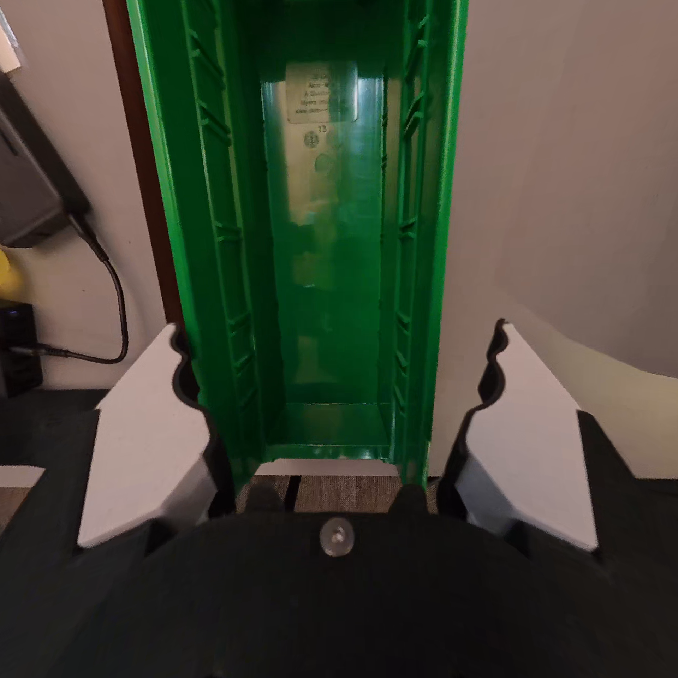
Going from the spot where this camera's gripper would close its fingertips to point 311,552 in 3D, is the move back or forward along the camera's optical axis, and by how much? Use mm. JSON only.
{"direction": "back", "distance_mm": 104}

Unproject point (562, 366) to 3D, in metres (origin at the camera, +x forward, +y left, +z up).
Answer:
(0.225, -0.176, -0.021)

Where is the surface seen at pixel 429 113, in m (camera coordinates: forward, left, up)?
(0.110, -0.035, 0.087)

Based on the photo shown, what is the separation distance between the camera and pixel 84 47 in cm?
17.3

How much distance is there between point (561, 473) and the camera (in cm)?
6.3

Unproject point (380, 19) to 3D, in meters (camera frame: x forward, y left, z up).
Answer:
(0.160, -0.023, 0.180)

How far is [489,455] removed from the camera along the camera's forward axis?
0.218ft

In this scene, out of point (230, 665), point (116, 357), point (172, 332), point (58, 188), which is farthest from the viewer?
point (116, 357)

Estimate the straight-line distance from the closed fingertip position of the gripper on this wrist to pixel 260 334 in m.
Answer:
0.059

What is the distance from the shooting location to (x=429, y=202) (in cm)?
11.2

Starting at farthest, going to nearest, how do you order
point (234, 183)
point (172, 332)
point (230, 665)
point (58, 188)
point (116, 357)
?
point (116, 357), point (58, 188), point (234, 183), point (172, 332), point (230, 665)

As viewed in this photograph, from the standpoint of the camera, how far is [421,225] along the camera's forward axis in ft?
0.396

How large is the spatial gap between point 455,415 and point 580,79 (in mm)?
237

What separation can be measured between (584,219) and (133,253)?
1.044 feet

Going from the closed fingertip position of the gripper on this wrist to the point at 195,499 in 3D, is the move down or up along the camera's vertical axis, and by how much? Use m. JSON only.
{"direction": "down", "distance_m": 0.052}

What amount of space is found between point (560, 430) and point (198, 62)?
0.597 feet

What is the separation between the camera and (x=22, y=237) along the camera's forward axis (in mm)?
186

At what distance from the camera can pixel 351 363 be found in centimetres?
21.8

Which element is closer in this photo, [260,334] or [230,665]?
[230,665]

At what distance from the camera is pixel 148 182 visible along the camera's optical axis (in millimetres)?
194

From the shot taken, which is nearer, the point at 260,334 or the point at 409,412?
the point at 409,412

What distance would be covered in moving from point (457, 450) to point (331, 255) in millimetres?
157

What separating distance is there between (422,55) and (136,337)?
0.821 ft

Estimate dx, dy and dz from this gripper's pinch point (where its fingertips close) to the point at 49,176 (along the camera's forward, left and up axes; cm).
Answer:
(2.4, 17.9, 8.5)

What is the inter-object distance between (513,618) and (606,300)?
0.820 ft

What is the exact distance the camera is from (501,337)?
0.109m

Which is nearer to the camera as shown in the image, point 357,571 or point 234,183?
point 357,571
